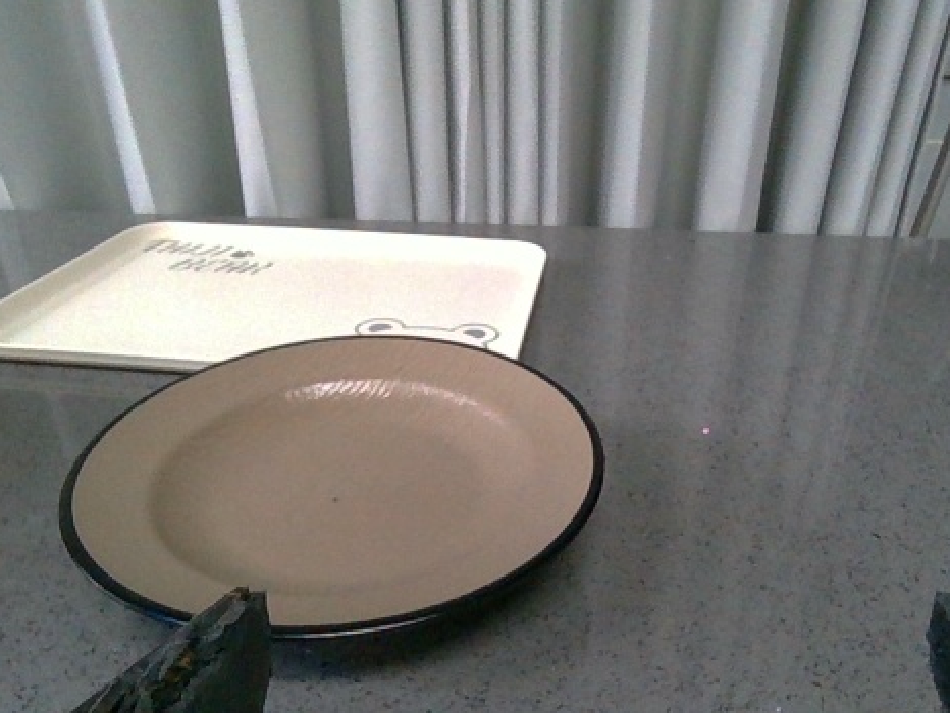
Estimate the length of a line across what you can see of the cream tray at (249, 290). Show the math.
Actual size ~ 38.7 cm
Opposite edges: (7, 297), (535, 297)
Apparent size = 535 - 7 = 528 px
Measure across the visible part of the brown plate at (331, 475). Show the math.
Actual size ~ 21.5 cm
Opposite edges: (61, 518), (604, 458)
Apparent size = sqrt((604 - 61)**2 + (518 - 458)**2) = 546 px
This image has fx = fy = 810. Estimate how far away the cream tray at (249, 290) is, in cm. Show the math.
Depth = focal length * actual size / apparent size = 810 * 38.7 / 528 = 59.4 cm
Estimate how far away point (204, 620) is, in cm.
8.9
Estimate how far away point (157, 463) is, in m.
0.360
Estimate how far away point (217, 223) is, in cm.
80.2
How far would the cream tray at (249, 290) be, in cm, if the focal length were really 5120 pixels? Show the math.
Depth = focal length * actual size / apparent size = 5120 * 38.7 / 528 = 375.3 cm
